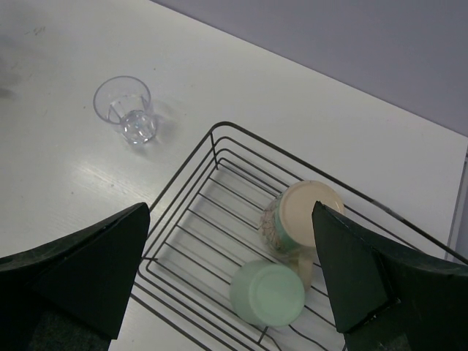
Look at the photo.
<question>Is the rack @ (205,213) supposed to come closer to the camera or go farther from the camera to get to the cream mug @ (287,228)?</question>
<answer>Closer.</answer>
<question>For a robot that picked up the cream mug @ (287,228), which way would it carry it to reach the rack @ (205,213), left or right in the frame?</question>
<answer>Left.</answer>
